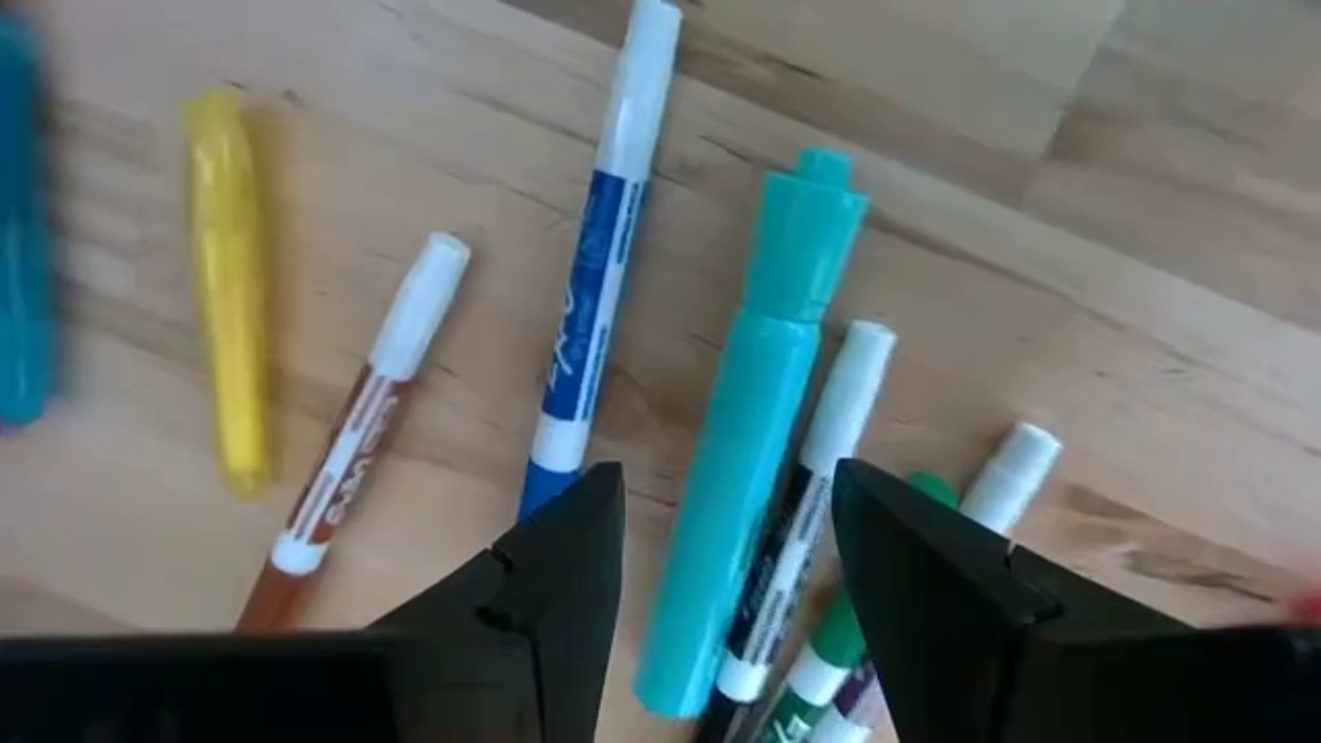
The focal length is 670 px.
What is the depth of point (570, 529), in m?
0.080
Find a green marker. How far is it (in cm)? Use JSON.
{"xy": [832, 653], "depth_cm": 15.1}
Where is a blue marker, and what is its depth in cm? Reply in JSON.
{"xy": [630, 131], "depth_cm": 11.7}
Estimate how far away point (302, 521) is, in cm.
15.1
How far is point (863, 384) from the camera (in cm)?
12.7
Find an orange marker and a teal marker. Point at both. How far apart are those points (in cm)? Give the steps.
Orange marker: pixel (424, 298), depth ≈ 13.2 cm
Teal marker: pixel (810, 223), depth ≈ 11.2 cm
Difference in the image plane ≈ 7.3 cm
Depth difference = 13.2 − 11.2 = 2.0 cm
Distance = √(difference in the image plane² + depth difference²) = √(7.3² + 2.0²) = 7.6 cm
